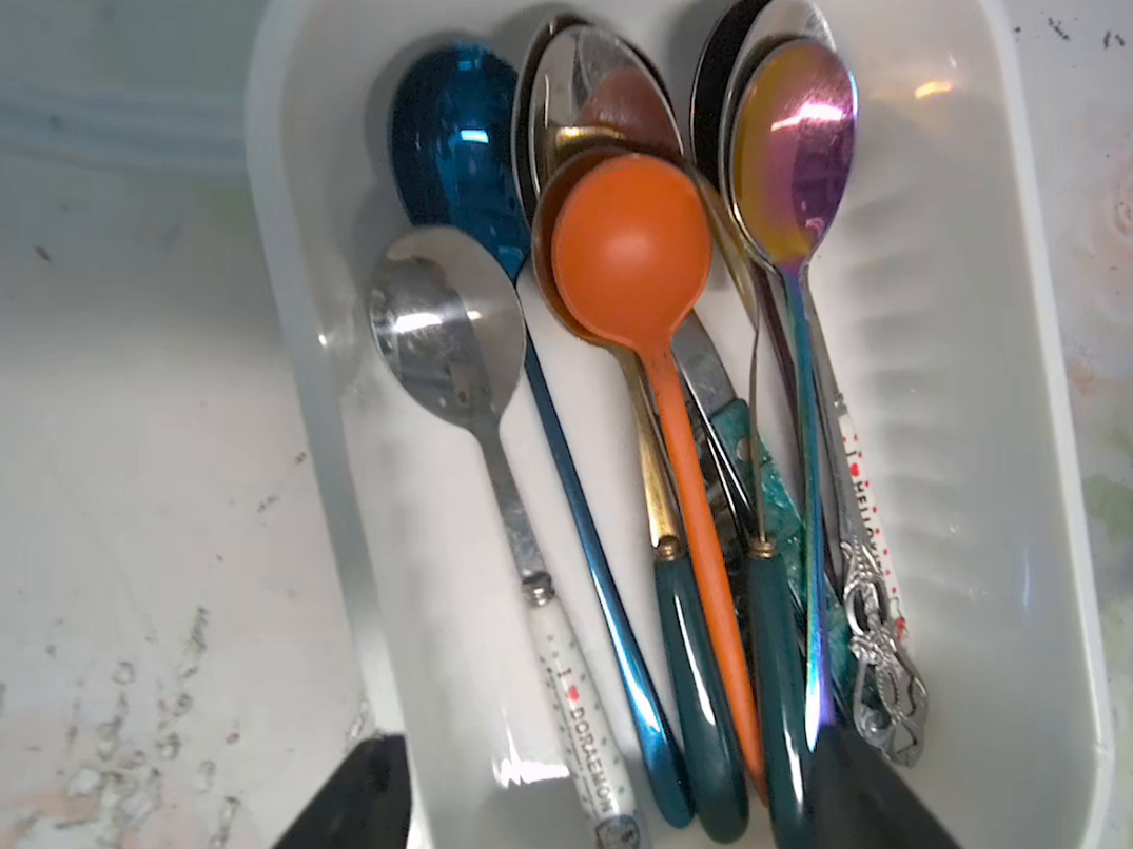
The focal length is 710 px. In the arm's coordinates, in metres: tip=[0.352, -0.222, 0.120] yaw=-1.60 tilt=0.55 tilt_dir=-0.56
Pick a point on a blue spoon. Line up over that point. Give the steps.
Blue spoon: at (452, 137)
Spot straight below the gripper: (496, 530)
Error right in the picture ~ -0.014 m
Error up in the picture ~ 0.096 m
Picture right, in the arm's axes = (cos(yaw), sin(yaw)) = (cos(-1.60), sin(-1.60)) = (-0.029, -1.000)
Picture up, in the arm's axes = (-sin(yaw), cos(yaw)) = (1.000, -0.029)
Move = error right * picture right + error up * picture up = -0.014 * (-0.029, -1.000) + 0.096 * (1.000, -0.029) = (0.096, 0.011) m
Goal = tip + move = (0.352, -0.222) + (0.096, 0.011) = (0.448, -0.211) m
Length of the move = sqrt(0.096**2 + 0.011**2) = 0.097 m
Lined up before moving (within 0.02 m)? 0.097 >= 0.02, so no
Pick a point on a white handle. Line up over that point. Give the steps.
White handle: at (433, 313)
Spot straight below the gripper: (496, 530)
Error right in the picture ~ -0.019 m
Error up in the picture ~ 0.055 m
Picture right, in the arm's axes = (cos(yaw), sin(yaw)) = (cos(-1.60), sin(-1.60)) = (-0.029, -1.000)
Picture up, in the arm's axes = (-sin(yaw), cos(yaw)) = (1.000, -0.029)
Move = error right * picture right + error up * picture up = -0.019 * (-0.029, -1.000) + 0.055 * (1.000, -0.029) = (0.056, 0.017) m
Goal = tip + move = (0.352, -0.222) + (0.056, 0.017) = (0.408, -0.205) m
Length of the move = sqrt(0.056**2 + 0.017**2) = 0.059 m
Lined up before moving (within 0.02 m)? 0.059 >= 0.02, so no
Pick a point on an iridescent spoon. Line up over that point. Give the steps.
Iridescent spoon: at (802, 137)
Spot straight below the gripper: (496, 530)
Error right in the picture ~ 0.077 m
Error up in the picture ~ 0.100 m
Picture right, in the arm's axes = (cos(yaw), sin(yaw)) = (cos(-1.60), sin(-1.60)) = (-0.029, -1.000)
Picture up, in the arm's axes = (-sin(yaw), cos(yaw)) = (1.000, -0.029)
Move = error right * picture right + error up * picture up = 0.077 * (-0.029, -1.000) + 0.100 * (1.000, -0.029) = (0.098, -0.080) m
Goal = tip + move = (0.352, -0.222) + (0.098, -0.080) = (0.450, -0.302) m
Length of the move = sqrt(0.098**2 + (-0.080)**2) = 0.127 m
Lined up before moving (within 0.02 m)? 0.127 >= 0.02, so no
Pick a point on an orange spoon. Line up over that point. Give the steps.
Orange spoon: at (631, 248)
Spot straight below the gripper: (496, 530)
Error right in the picture ~ 0.030 m
Error up in the picture ~ 0.072 m
Picture right, in the arm's axes = (cos(yaw), sin(yaw)) = (cos(-1.60), sin(-1.60)) = (-0.029, -1.000)
Picture up, in the arm's axes = (-sin(yaw), cos(yaw)) = (1.000, -0.029)
Move = error right * picture right + error up * picture up = 0.030 * (-0.029, -1.000) + 0.072 * (1.000, -0.029) = (0.071, -0.032) m
Goal = tip + move = (0.352, -0.222) + (0.071, -0.032) = (0.423, -0.254) m
Length of the move = sqrt(0.071**2 + (-0.032)**2) = 0.078 m
Lined up before moving (within 0.02 m)? 0.078 >= 0.02, so no
